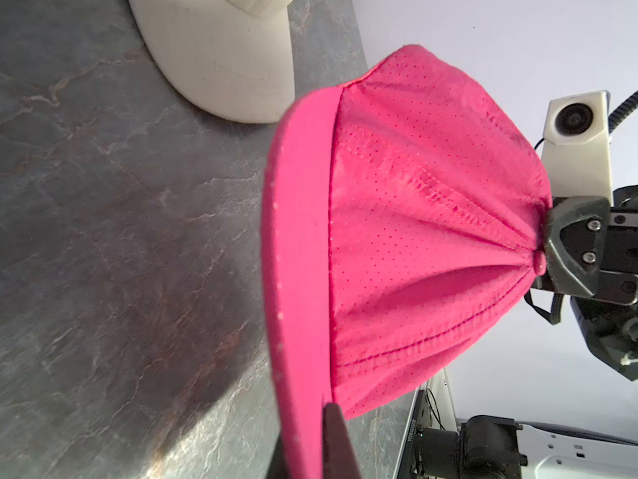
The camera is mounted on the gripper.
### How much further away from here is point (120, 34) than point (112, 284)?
Approx. 2.7 cm

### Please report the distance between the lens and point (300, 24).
Approx. 39.2 cm

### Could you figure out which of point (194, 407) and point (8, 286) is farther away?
Point (194, 407)

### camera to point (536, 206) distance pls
Approx. 20.1 cm

